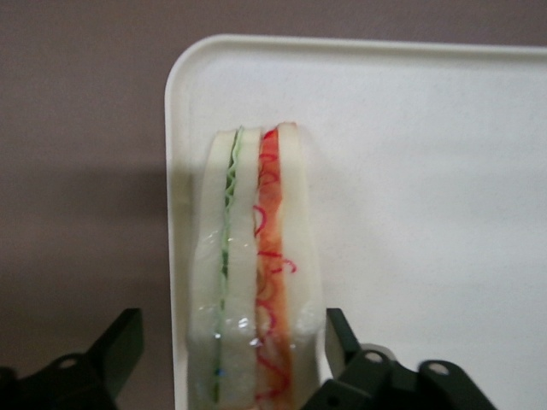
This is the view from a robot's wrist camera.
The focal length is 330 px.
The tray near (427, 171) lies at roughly 7.7 in from the camera.
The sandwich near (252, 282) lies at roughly 5.3 in from the camera.
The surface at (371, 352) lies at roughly 4.4 in from the camera.
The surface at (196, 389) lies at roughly 5.1 in from the camera.
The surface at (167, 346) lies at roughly 8.8 in from the camera.
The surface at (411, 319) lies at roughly 8.5 in from the camera.
